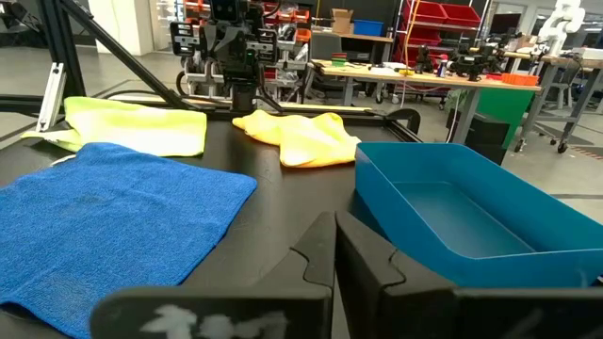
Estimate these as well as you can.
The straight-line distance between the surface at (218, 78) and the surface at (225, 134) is 63.2 in.
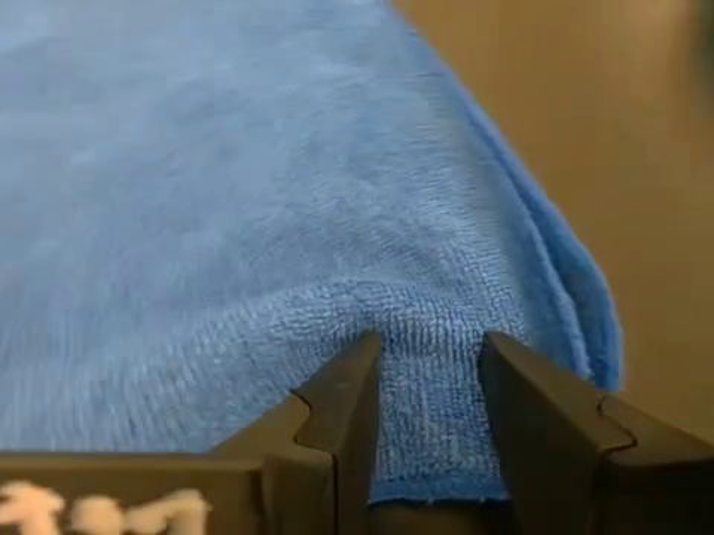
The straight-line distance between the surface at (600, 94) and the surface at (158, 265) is 5.2 in.
